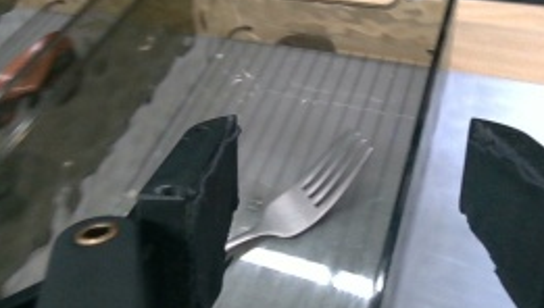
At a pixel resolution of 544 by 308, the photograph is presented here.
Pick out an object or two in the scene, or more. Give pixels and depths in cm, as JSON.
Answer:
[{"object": "fork", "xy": [309, 196], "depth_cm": 22.7}]

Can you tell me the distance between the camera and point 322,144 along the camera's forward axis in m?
0.245

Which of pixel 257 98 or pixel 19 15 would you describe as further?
pixel 19 15

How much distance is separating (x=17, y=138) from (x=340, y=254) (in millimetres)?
144

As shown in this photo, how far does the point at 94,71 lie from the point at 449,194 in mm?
177

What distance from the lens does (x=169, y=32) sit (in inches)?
10.24

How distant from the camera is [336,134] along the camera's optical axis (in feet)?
0.807

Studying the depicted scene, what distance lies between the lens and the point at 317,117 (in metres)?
0.256

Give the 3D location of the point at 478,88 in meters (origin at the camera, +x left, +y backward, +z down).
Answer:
(-0.116, -0.244, -0.037)

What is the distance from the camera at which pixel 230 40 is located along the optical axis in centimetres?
31.0

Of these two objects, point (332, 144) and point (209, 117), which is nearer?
point (332, 144)

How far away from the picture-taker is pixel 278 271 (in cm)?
21.0

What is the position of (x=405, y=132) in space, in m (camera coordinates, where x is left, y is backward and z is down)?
(-0.071, -0.237, -0.012)

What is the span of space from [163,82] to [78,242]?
0.688ft

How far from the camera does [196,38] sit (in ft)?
0.936

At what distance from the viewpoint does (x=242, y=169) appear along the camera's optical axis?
24.6 cm

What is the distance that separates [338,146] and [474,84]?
8.6cm

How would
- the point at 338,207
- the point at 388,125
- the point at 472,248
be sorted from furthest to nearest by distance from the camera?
the point at 388,125 → the point at 338,207 → the point at 472,248
